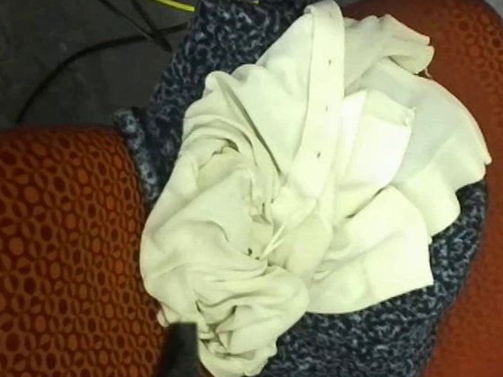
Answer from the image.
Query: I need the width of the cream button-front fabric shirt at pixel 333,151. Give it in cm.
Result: I'd say 27.1 centimetres.
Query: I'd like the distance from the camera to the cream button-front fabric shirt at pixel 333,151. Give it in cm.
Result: It's 61.5 centimetres away.
